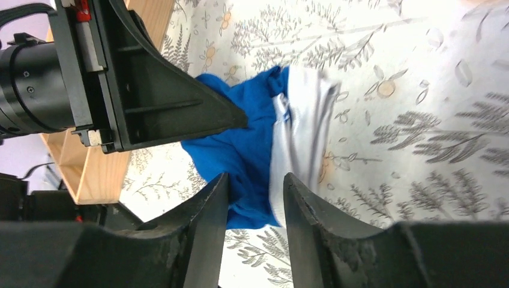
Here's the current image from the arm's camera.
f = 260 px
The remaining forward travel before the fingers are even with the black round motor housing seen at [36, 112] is 3.6 centimeters.
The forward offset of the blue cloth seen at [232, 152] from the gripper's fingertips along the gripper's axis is 3.2 centimeters.
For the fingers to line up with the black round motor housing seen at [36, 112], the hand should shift 13.6 centimeters left.
